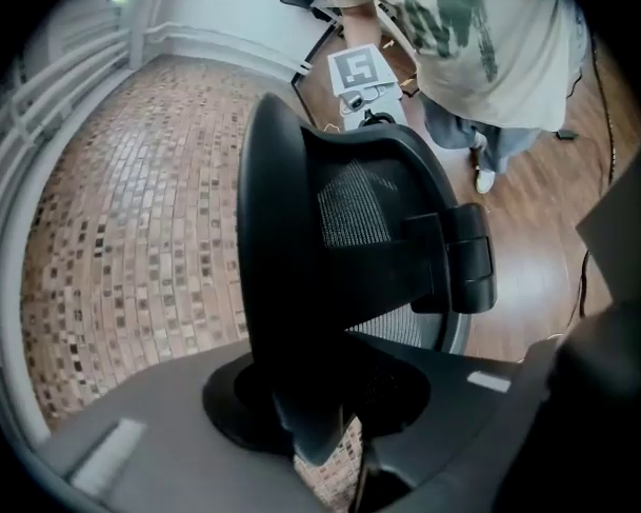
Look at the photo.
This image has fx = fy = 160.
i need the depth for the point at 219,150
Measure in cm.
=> 82.8
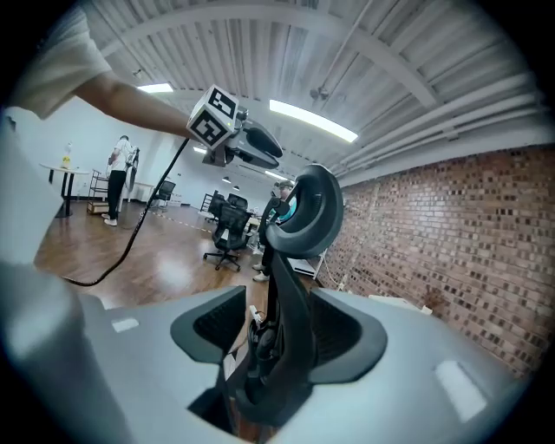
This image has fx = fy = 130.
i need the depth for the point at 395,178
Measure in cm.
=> 151.3
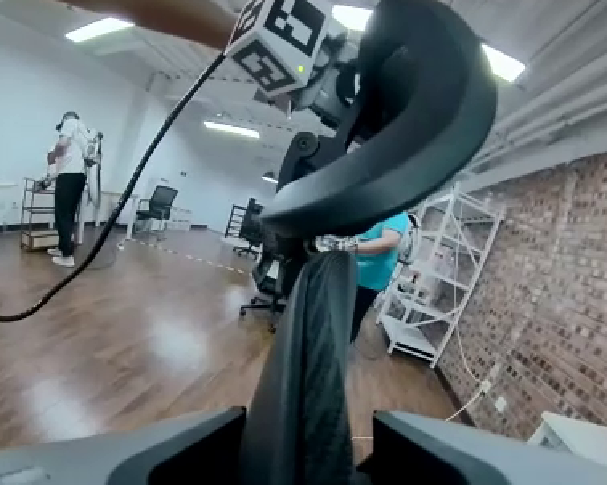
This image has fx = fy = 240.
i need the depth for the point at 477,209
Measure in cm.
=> 234.1
